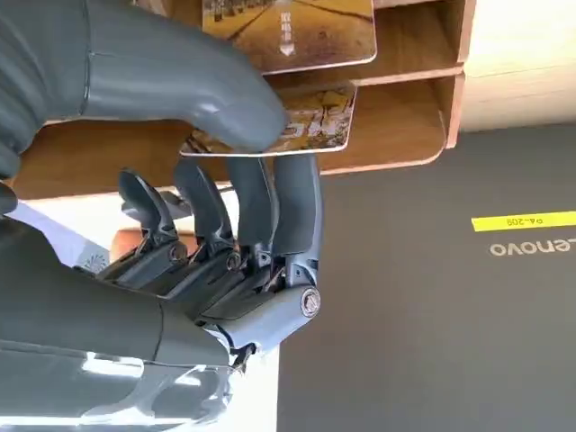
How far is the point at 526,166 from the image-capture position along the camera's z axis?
1.001 ft

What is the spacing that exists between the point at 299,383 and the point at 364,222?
129 millimetres

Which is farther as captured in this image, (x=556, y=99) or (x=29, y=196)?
(x=556, y=99)

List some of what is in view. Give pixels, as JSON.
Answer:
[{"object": "gold-printed flat card", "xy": [311, 121]}]

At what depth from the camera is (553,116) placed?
31.7 cm

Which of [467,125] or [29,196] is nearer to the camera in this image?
[29,196]

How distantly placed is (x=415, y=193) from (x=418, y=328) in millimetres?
113

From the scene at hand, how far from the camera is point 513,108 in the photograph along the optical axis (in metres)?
0.309

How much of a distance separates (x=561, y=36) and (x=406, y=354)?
221 millimetres

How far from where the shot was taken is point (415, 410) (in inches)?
8.59

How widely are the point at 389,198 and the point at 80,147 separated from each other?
22.1 centimetres

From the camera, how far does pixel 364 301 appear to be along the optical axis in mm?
264

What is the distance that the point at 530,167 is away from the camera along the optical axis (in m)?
0.304

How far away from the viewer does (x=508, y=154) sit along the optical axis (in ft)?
1.038

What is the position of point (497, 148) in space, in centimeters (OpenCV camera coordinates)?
(17.3, -5.6, 32.2)

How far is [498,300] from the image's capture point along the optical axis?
247mm

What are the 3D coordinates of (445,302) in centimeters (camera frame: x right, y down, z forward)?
(10.3, 5.7, 25.3)

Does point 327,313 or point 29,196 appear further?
point 327,313
